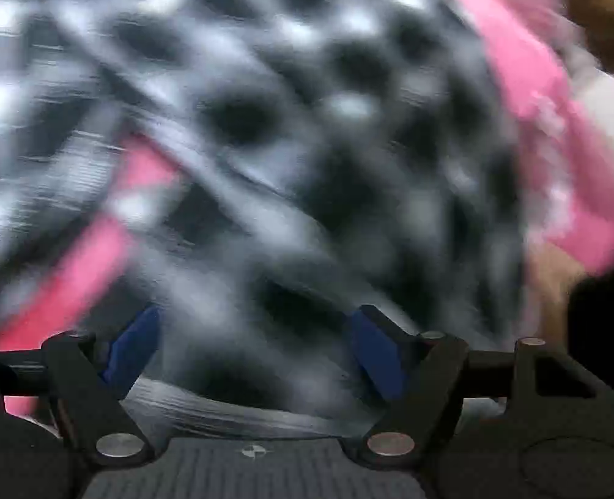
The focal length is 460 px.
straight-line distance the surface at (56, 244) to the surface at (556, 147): 33.2cm
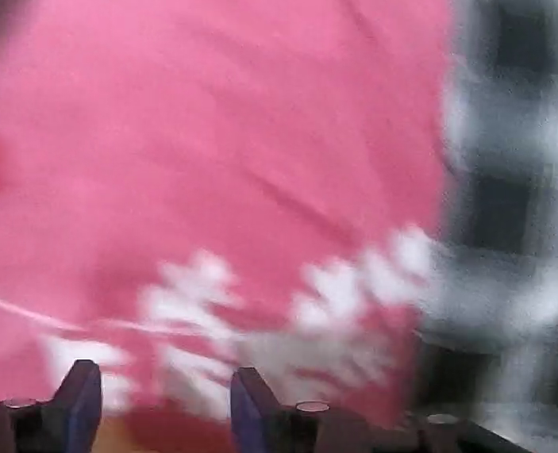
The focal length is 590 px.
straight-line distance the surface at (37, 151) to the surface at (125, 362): 9.5cm
